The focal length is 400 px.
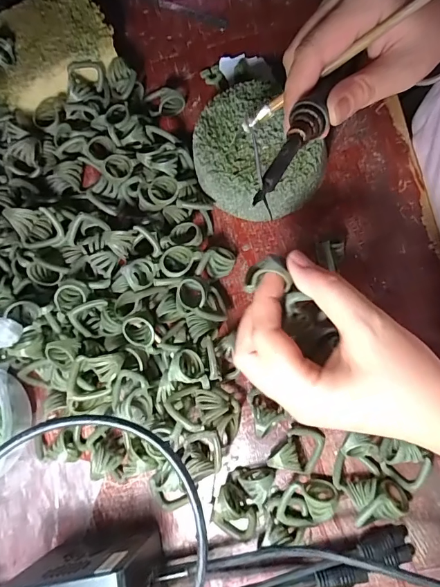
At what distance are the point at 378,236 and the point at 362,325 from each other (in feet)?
0.473

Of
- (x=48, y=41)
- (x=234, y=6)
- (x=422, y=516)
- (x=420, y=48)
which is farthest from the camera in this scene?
(x=234, y=6)

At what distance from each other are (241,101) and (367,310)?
202 millimetres

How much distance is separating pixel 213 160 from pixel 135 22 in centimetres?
20.8

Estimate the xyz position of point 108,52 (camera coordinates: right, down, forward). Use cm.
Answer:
(-9.9, -21.8, 34.8)

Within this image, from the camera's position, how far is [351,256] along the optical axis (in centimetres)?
31.6

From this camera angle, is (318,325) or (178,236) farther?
(178,236)

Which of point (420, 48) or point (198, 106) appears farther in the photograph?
point (198, 106)

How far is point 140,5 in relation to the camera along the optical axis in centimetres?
39.3

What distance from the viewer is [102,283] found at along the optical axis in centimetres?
31.5

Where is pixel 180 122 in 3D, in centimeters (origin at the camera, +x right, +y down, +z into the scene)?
(-3.7, -16.0, 36.0)

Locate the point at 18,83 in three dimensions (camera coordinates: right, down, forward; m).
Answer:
(-0.173, -0.182, 0.341)

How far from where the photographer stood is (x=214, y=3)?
385 millimetres

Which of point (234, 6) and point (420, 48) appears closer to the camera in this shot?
point (420, 48)

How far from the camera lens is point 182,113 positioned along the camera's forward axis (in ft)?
1.184

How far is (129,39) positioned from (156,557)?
45.1cm

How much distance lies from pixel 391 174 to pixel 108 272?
250mm

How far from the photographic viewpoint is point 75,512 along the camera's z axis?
1.041 ft

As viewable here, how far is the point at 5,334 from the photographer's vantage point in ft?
0.796

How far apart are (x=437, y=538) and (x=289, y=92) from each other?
1.031 ft

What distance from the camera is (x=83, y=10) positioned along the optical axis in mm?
347

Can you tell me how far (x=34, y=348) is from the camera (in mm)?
293

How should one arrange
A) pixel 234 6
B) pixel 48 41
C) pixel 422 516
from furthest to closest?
pixel 234 6, pixel 48 41, pixel 422 516
